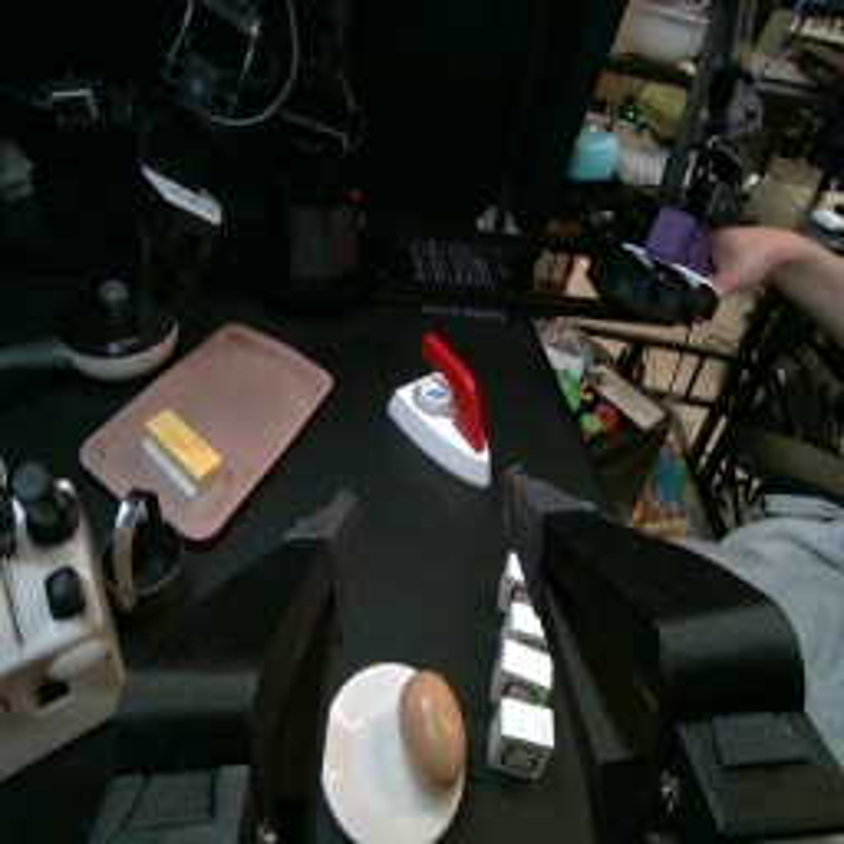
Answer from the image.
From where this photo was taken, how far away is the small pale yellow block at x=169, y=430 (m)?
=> I'd say 0.430 m.
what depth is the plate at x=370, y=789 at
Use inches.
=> Looks like 12.3 in.
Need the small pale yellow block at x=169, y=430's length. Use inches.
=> Around 2.7 in long.
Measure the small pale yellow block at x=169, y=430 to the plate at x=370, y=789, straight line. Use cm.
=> Roughly 27.0 cm.
